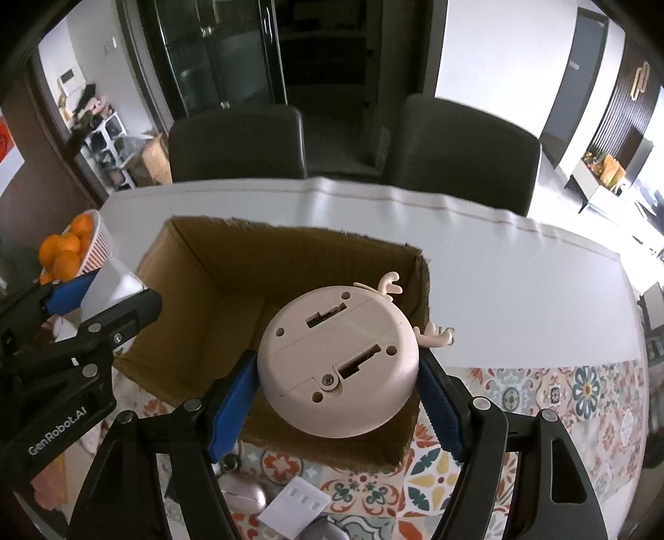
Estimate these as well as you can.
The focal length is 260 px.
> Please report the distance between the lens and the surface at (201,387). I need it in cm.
Approx. 26.5 cm
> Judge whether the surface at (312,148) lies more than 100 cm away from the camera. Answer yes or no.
Yes
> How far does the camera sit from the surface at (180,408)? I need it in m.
Approx. 0.069 m
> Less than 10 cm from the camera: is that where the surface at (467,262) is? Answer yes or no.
No
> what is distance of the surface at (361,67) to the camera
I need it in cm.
Approx. 201.7 cm
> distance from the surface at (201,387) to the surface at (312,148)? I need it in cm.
Approx. 175.8 cm
